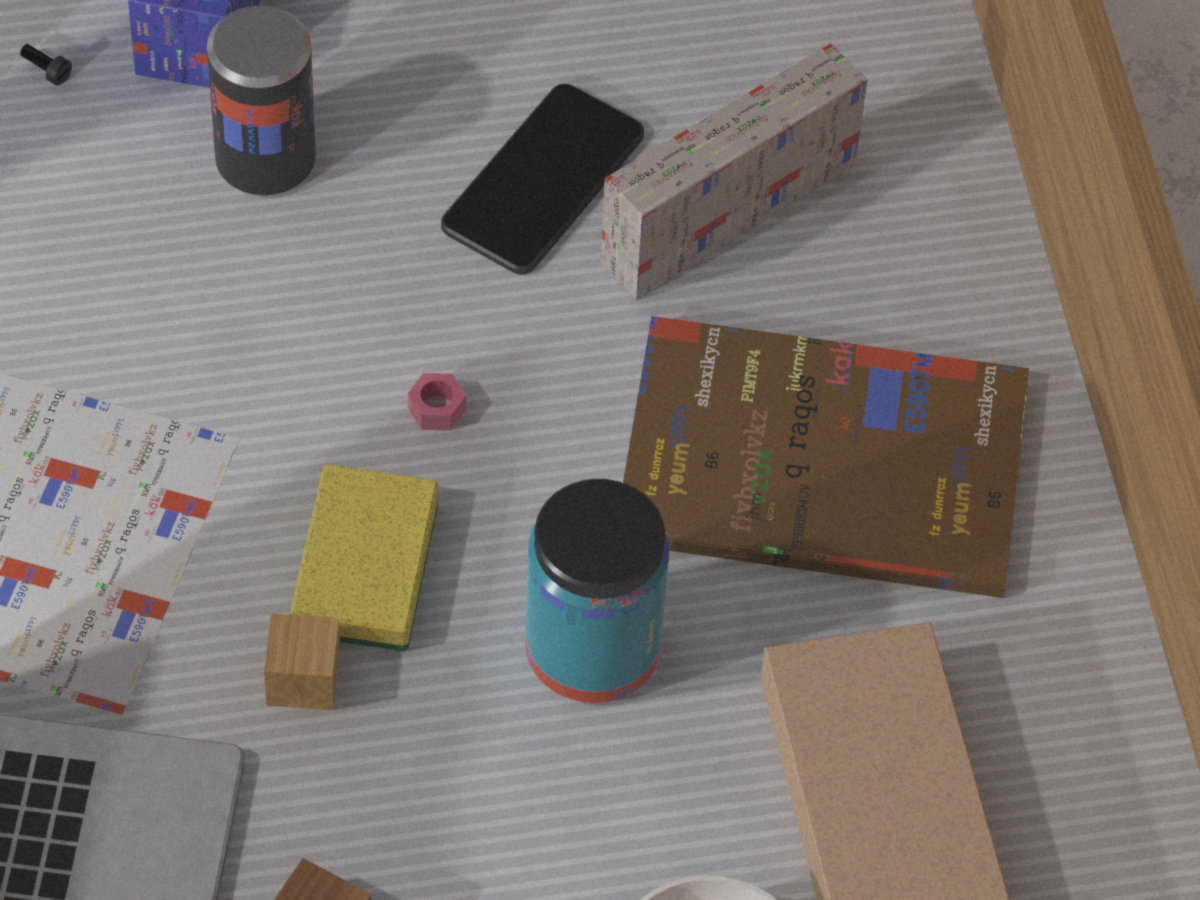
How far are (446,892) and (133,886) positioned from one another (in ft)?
0.598

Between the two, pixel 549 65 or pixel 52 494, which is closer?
pixel 52 494

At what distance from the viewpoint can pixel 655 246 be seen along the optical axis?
8.506 feet

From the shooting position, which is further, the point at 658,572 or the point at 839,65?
the point at 839,65

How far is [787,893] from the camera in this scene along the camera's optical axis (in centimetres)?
239.5

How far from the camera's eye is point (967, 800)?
2.389m

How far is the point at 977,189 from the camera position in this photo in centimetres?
268.7

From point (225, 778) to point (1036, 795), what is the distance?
48.4cm

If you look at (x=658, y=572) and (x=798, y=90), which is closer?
(x=658, y=572)

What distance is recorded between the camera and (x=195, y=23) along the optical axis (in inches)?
104.63

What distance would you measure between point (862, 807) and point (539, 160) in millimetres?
532

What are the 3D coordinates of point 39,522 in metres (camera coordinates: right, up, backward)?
(-0.347, -0.045, -2.520)

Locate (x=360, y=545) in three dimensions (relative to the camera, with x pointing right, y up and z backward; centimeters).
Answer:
(-14.6, -5.8, -248.8)

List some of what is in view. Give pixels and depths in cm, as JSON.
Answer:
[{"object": "sponge", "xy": [367, 554], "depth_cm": 248.5}, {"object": "nut", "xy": [436, 388], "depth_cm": 257.5}]

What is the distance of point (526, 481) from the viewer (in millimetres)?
2549

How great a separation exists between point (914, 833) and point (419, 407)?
428 millimetres

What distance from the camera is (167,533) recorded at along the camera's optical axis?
8.262 feet

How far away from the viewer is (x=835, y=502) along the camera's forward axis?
99.72 inches
